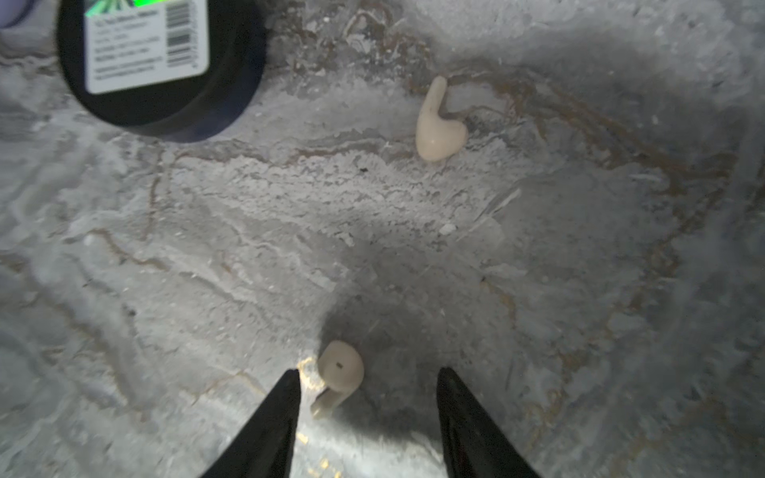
Q1. Measure how far the cream earbud @ column 341, row 365 is from the gripper's fingertips. Tell me briefly.
A1. Right now, the cream earbud @ column 341, row 365 is 0.6 inches from the gripper tips.

